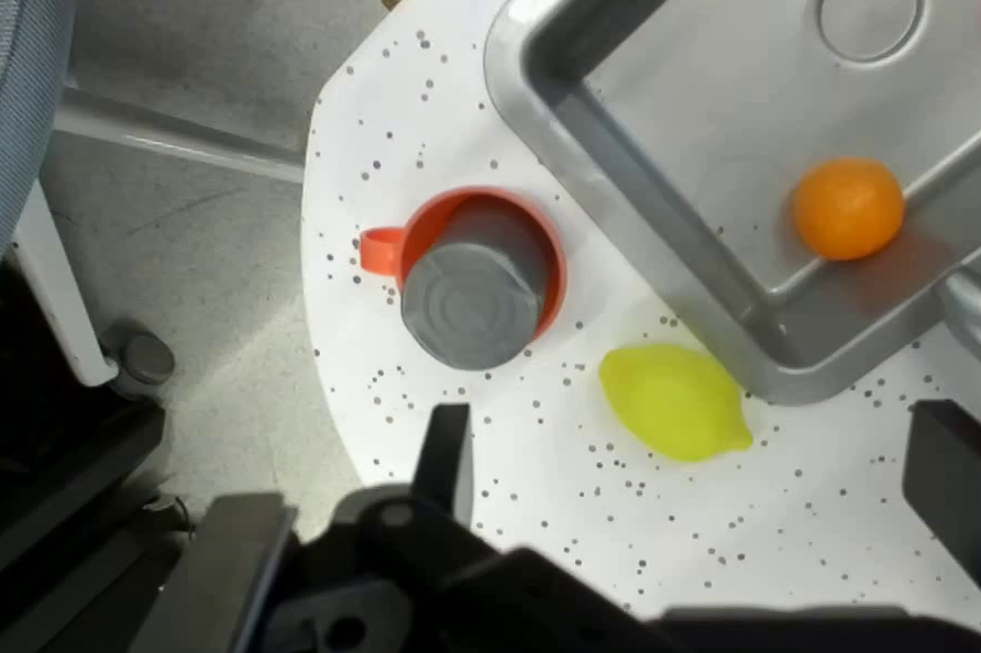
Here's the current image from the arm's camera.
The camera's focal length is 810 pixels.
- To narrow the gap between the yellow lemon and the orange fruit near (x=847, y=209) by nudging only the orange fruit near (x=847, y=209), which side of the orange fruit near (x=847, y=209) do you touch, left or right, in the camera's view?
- right
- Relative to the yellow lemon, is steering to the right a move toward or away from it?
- toward
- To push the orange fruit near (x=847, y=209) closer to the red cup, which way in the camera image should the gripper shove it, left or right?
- left
